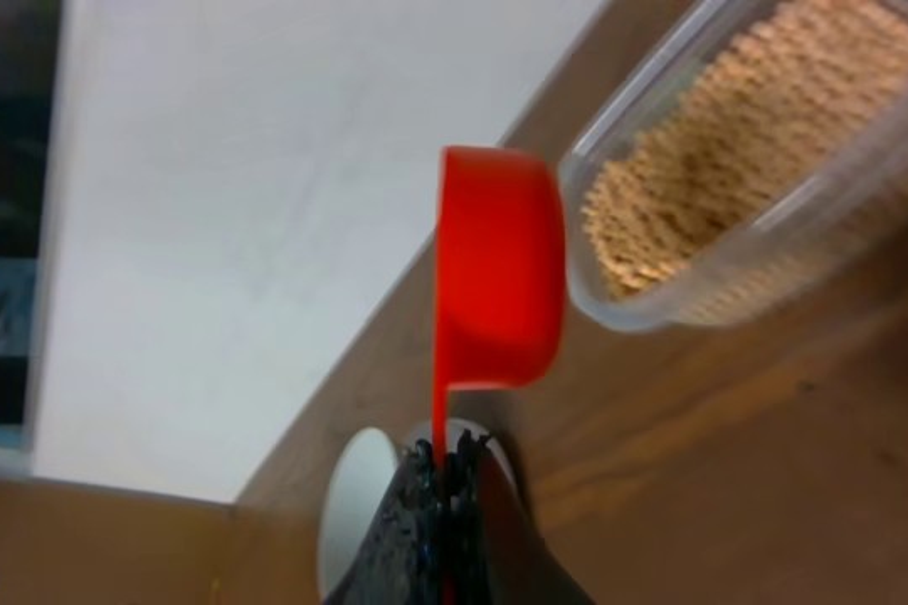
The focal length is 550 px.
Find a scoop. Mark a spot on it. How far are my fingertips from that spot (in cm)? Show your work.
Where the fingertips would meet: pixel (430, 500), depth: about 9.5 cm
Scoop: pixel (498, 288), depth: about 10.1 cm
Ahead = object depth - fingertip depth = 10.1 - 9.5 = 0.6 cm
Right of the fingertips: about 1.2 cm
Down from the fingertips: about -3.7 cm
Distance = sqrt(ahead^2 + right^2 + down^2) = sqrt(0.6^2 + 1.2^2 + (-3.7)^2) = 3.9 cm
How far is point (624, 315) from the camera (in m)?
0.218
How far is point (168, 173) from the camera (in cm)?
52.9
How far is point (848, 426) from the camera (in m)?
0.202
